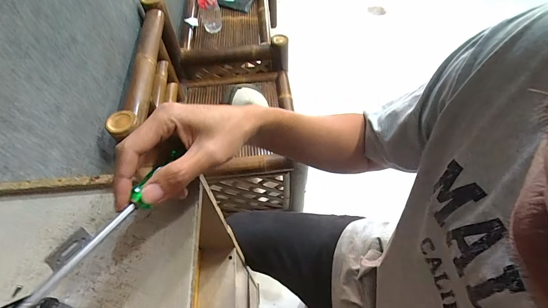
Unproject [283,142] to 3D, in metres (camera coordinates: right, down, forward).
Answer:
(0.012, -0.015, 0.377)

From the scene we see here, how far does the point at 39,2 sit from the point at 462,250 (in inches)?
30.17

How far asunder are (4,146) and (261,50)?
2.777ft

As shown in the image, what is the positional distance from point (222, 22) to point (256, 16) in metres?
0.161

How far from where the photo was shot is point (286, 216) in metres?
0.694

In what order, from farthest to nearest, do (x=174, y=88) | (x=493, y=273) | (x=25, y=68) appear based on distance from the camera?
(x=174, y=88)
(x=25, y=68)
(x=493, y=273)

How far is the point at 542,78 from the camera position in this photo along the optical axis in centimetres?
21.6

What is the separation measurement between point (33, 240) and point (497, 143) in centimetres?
44.7

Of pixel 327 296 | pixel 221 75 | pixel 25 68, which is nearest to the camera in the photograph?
pixel 25 68

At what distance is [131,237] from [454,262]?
0.323 m

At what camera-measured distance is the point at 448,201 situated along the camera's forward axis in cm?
29.6

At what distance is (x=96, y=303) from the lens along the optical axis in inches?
10.22

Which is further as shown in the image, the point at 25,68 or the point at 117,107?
the point at 117,107

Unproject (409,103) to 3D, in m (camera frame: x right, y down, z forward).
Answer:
(0.170, -0.064, 0.365)

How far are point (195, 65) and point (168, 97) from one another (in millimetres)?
241

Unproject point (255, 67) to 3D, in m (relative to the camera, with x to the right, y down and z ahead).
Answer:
(-0.075, -0.361, 1.204)

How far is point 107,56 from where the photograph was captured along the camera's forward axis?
74.5cm

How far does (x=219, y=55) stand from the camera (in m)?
1.119

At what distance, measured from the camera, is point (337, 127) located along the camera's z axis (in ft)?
1.331

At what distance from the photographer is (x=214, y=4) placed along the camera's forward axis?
1.178m

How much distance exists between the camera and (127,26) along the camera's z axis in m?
0.860

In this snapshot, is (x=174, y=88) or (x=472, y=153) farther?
(x=174, y=88)
